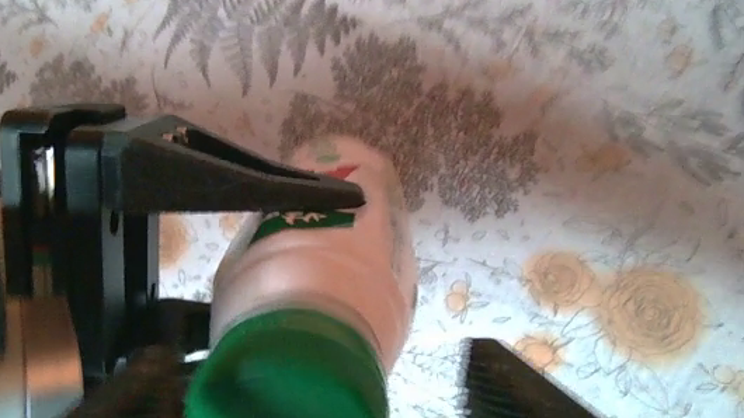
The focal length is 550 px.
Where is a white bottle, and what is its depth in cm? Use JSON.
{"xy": [313, 295], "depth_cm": 12.2}
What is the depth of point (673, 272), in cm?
25.7
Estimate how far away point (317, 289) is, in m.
0.13
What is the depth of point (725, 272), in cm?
25.0
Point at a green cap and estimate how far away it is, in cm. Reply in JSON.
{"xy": [285, 407], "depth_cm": 9.9}
